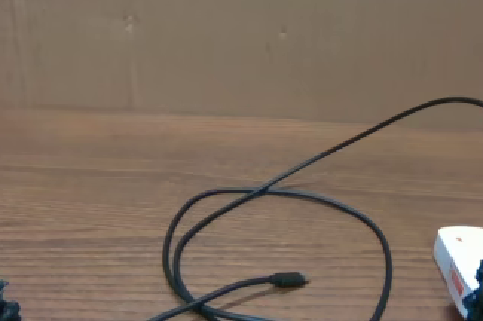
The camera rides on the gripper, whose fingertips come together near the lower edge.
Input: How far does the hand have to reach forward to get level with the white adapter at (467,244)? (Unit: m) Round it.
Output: 0.22 m
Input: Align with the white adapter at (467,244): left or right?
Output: Right
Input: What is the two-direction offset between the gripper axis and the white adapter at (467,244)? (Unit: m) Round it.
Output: 0.17 m to the right / 0.15 m down
